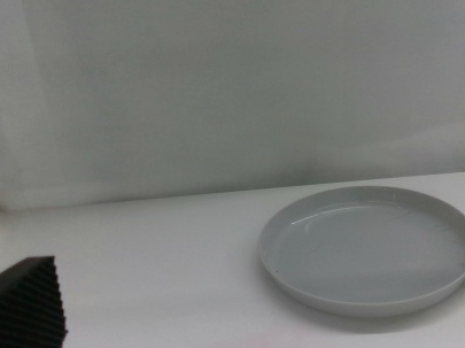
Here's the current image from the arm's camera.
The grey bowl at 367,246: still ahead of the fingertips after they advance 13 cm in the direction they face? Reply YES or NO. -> YES
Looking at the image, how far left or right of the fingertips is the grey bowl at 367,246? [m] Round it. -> 0.09 m right
